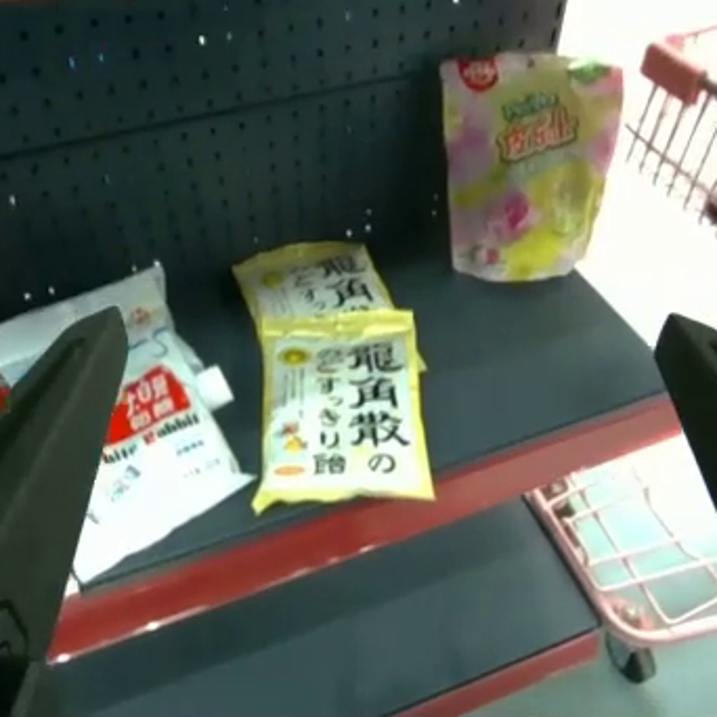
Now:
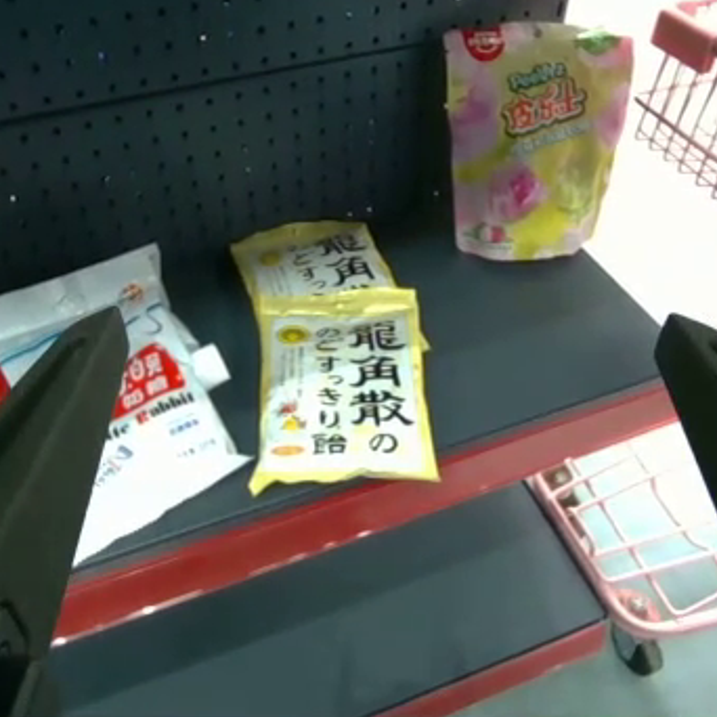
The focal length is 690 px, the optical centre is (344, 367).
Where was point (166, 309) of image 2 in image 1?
[172, 331]
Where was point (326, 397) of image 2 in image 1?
[326, 418]
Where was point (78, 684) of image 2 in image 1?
[85, 693]
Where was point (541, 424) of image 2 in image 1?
[535, 443]
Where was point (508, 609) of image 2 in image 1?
[504, 618]
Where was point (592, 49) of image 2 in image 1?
[583, 78]
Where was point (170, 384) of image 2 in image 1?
[176, 406]
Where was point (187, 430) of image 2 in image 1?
[193, 451]
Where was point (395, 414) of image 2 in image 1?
[392, 434]
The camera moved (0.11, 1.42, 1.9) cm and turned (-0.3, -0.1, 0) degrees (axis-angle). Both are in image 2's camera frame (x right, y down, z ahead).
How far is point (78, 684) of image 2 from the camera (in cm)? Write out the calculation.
Match in image 1: (85, 693)
Lens distortion: small
With the camera's turn undone = (85, 693) rotated by (0.3, 0.1, 0) degrees = (87, 688)
Parallax in x = 87 - 78 = 9 px, too small to triangulate
Depth by eye ≈ 75.1 cm
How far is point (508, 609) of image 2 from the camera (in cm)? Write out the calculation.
Match in image 1: (504, 618)
Lens distortion: small
With the camera's turn undone = (504, 618) rotated by (0.3, 0.1, 0) degrees = (505, 614)
Parallax in y = 614 - 609 = 5 px, too small to triangulate
Depth by eye ≈ 81.2 cm
